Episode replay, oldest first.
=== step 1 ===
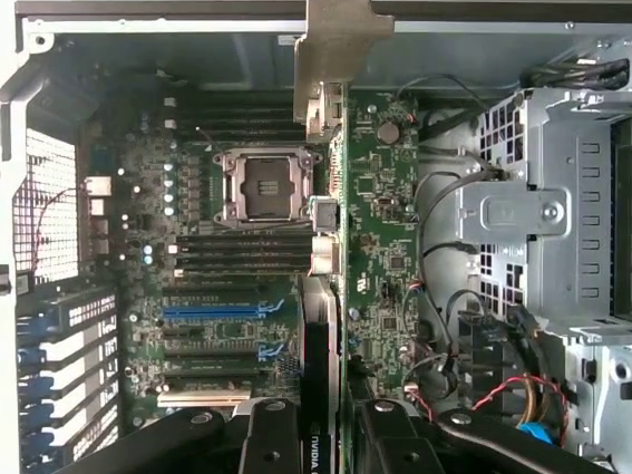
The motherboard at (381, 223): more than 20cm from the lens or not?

yes

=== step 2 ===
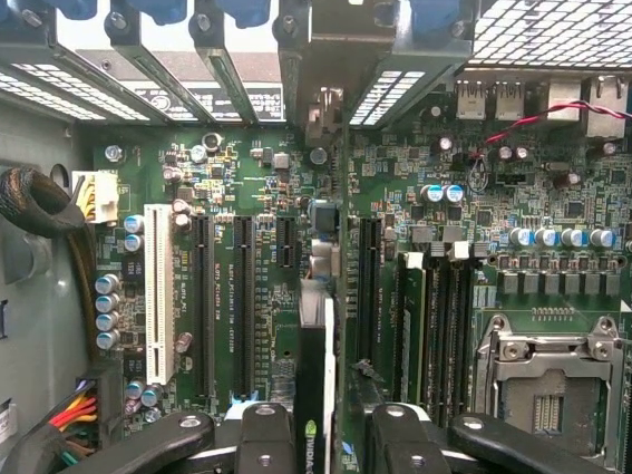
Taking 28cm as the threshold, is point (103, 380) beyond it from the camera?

no

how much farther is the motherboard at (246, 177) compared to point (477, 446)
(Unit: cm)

The range offset of the motherboard at (246, 177) beyond point (477, 446) is 12.2cm.

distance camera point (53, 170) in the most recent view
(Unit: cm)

The photo places point (53, 170) in the most recent view at a depth of 18.9cm.

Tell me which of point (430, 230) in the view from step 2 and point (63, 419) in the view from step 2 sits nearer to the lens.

In the depth comparison of point (430, 230) in the view from step 2 and point (63, 419) in the view from step 2, the closer one is point (63, 419) in the view from step 2.

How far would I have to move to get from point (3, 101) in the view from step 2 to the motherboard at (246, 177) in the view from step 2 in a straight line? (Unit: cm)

The direct distance between point (3, 101) in the view from step 2 and the motherboard at (246, 177) in the view from step 2 works out to 10.2cm.

